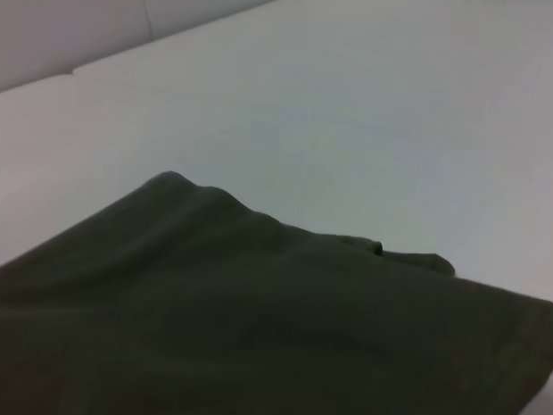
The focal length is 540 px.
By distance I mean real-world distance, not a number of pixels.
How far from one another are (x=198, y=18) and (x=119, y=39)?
0.594 feet

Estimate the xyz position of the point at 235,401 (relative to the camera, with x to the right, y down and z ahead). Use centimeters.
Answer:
(-1.8, 8.4, 23.7)

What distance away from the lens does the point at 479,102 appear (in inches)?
20.76

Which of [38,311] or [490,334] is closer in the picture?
[490,334]

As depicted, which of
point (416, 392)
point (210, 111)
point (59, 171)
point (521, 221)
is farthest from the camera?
point (210, 111)

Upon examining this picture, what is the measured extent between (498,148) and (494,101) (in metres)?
0.108

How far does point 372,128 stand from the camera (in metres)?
0.510

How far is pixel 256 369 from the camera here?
25.0cm

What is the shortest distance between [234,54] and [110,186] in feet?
1.429

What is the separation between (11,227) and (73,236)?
9.7 cm

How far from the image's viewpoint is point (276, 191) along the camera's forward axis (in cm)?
42.6

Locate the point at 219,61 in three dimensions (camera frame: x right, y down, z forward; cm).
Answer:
(-8.5, -22.0, 81.7)

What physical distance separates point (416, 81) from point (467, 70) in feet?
0.206

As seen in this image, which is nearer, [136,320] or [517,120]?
[136,320]

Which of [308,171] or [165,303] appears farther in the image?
[308,171]

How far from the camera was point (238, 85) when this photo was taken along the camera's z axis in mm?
695

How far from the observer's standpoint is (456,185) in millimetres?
394

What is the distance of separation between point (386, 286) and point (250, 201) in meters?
0.162

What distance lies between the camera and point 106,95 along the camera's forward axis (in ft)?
2.413

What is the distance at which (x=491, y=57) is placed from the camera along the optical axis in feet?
2.109

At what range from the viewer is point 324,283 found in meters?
0.290

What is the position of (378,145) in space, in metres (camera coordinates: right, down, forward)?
(0.090, -0.054, 0.474)

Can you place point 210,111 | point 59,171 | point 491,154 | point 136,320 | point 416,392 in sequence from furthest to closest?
point 210,111 → point 59,171 → point 491,154 → point 136,320 → point 416,392
